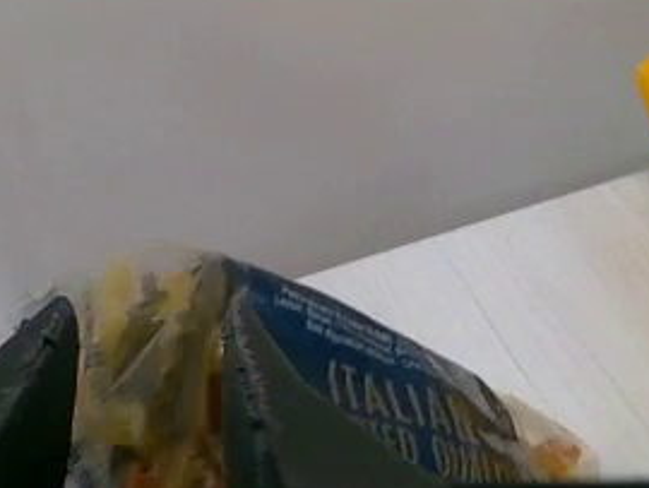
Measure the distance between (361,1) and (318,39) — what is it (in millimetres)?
21

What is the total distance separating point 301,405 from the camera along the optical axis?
10.1cm

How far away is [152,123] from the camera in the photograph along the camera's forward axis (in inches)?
13.99

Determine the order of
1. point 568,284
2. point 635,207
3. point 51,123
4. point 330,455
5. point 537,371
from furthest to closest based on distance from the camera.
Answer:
point 51,123, point 635,207, point 568,284, point 537,371, point 330,455

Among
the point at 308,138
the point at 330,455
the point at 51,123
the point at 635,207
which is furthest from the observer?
the point at 308,138

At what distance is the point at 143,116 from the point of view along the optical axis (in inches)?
13.81

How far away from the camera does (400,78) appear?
1.250ft

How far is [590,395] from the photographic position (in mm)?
269

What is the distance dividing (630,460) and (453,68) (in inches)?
7.22

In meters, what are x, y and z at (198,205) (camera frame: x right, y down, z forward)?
(-0.053, -0.016, 0.392)

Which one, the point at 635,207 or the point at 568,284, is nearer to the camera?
the point at 568,284

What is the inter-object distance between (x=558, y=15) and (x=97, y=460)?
30.5 cm

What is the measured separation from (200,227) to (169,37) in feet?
0.318

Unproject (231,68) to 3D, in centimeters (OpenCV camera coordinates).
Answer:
(-3.5, -6.6, 35.0)

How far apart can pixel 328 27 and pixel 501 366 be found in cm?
14.6

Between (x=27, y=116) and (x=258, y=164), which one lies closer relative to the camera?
(x=27, y=116)

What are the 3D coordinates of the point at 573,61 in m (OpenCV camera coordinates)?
(0.102, -0.076, 0.407)

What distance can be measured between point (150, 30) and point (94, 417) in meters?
0.213

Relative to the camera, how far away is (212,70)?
34.8 cm

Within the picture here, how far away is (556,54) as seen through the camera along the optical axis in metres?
0.400

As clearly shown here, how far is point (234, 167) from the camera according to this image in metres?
0.384

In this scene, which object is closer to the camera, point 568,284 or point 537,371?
point 537,371

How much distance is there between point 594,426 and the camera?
0.263 m
